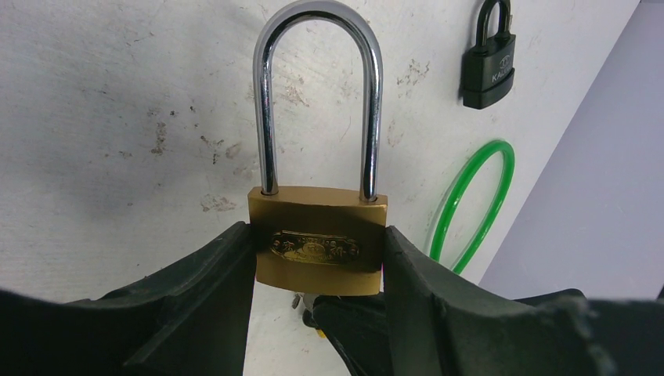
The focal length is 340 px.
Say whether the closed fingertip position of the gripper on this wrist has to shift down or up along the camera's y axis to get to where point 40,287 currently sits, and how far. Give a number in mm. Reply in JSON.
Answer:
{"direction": "down", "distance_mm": 26}

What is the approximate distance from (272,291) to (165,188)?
0.13 m

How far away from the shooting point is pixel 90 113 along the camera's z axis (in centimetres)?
13.3

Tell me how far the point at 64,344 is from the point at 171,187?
13.4 cm

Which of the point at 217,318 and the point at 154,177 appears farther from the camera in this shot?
the point at 154,177

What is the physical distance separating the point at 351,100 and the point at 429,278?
16.3 centimetres

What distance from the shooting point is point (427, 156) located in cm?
32.8

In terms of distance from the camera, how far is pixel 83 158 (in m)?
0.14

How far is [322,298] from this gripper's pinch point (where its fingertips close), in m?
0.03

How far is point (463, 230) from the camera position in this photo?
0.49 metres

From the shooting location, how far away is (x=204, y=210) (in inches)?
7.42

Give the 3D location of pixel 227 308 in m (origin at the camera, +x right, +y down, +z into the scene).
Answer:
(-0.031, 0.035, 0.101)

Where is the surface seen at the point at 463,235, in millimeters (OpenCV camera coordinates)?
(198, 64, 499)

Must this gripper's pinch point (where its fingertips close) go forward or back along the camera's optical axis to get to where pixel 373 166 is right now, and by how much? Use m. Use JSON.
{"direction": "back", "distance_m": 0.021}

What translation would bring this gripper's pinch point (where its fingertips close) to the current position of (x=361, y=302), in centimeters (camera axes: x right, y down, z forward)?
(2.0, 3.5, 0.8)

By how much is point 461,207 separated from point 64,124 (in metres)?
0.42

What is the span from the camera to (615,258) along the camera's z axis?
1.947 feet

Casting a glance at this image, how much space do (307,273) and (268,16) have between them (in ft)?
0.40

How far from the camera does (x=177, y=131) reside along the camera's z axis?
159 mm

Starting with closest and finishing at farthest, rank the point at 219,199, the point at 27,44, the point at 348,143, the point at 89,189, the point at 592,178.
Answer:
the point at 27,44 < the point at 89,189 < the point at 219,199 < the point at 348,143 < the point at 592,178

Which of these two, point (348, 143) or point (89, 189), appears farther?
point (348, 143)

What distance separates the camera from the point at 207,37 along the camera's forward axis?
150 mm

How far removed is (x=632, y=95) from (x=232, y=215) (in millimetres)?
760

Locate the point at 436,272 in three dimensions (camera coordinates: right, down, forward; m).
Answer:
(0.029, 0.022, 0.091)

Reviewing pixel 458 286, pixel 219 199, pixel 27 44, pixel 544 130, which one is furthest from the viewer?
pixel 544 130

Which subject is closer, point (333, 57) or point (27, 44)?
point (27, 44)

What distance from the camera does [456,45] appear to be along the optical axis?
278 millimetres
